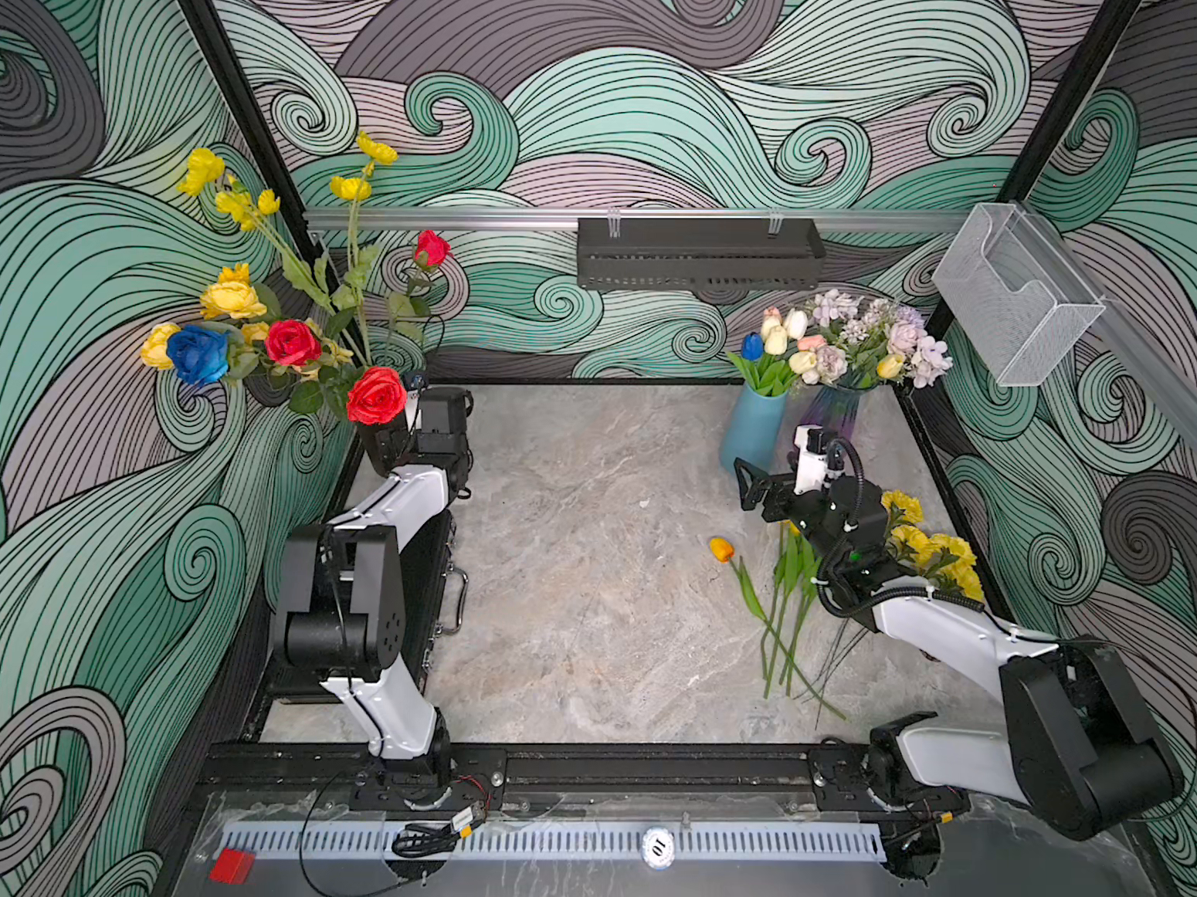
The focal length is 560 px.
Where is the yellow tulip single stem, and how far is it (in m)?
(789, 564), 0.942 m
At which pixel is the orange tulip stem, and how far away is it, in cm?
(721, 550), 95.1 cm
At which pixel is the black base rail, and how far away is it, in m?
(850, 785), 0.737 m
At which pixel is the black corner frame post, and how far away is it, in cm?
(937, 327), 114.2 cm
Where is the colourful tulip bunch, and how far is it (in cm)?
(781, 348), 86.0 cm
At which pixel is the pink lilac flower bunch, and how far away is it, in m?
(859, 340), 0.898 m
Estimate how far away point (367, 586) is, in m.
0.49
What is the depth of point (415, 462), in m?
0.69
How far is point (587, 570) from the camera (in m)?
0.94
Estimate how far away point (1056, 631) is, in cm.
86.4
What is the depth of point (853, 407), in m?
0.99
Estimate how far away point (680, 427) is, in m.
1.16
